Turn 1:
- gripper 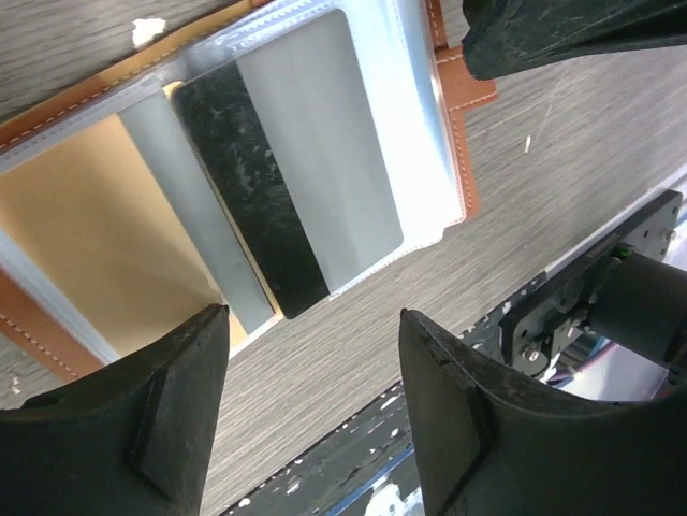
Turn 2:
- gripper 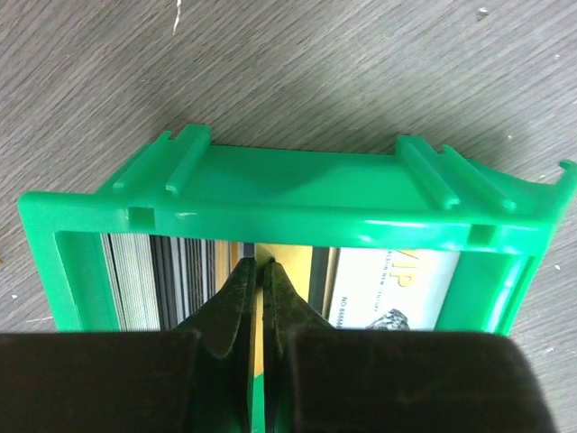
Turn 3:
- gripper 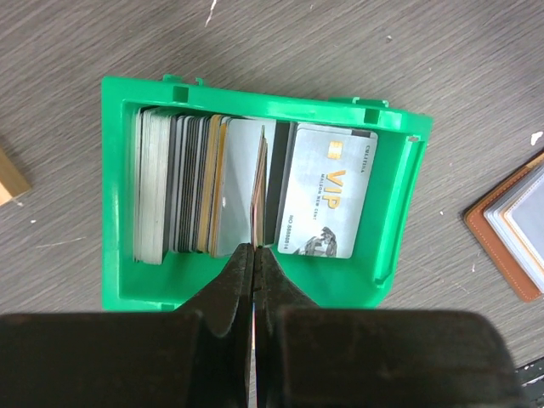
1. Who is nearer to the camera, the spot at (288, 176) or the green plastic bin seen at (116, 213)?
the green plastic bin seen at (116, 213)
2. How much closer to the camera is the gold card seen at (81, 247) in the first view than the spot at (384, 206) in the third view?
0.118 m
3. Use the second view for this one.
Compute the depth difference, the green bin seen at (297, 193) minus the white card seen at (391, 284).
-0.065 m
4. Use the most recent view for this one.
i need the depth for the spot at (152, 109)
0.190 m
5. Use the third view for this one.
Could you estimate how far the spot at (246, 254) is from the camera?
0.127 m
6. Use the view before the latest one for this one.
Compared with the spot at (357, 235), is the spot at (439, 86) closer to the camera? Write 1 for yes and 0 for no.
0
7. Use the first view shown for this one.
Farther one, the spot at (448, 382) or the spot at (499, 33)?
the spot at (499, 33)
